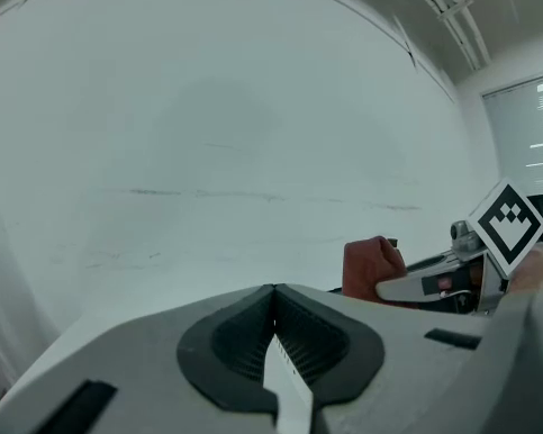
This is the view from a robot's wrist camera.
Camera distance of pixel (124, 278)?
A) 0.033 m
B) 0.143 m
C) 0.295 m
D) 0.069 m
C) 0.295 m

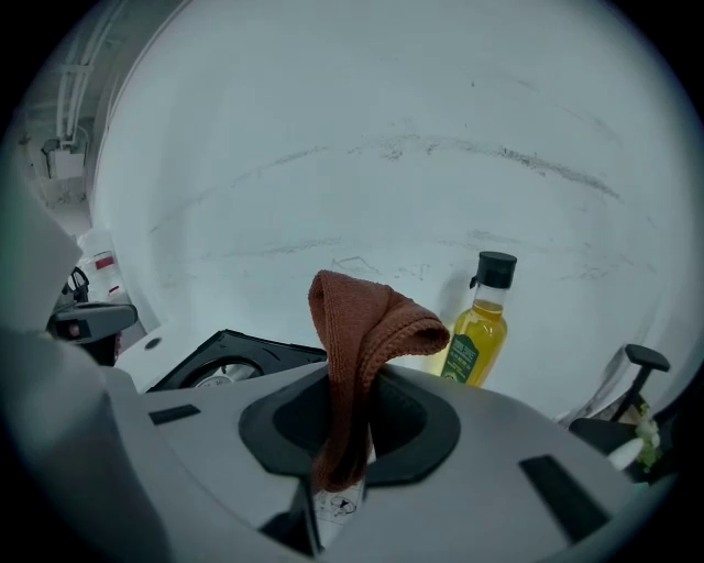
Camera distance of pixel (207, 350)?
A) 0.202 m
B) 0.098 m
A) 0.202 m

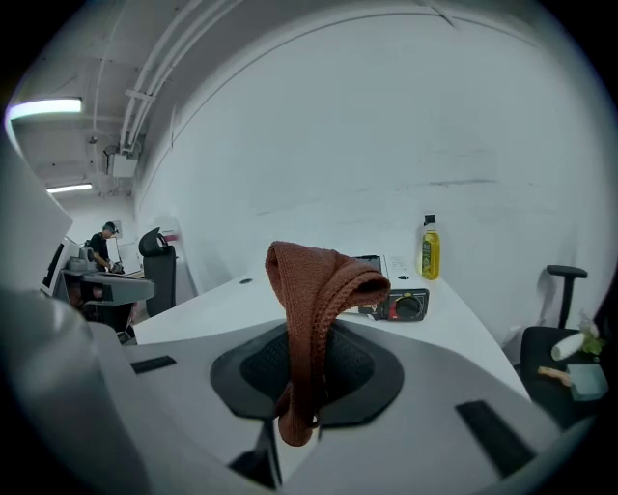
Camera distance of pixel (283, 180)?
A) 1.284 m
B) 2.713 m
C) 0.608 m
C) 0.608 m

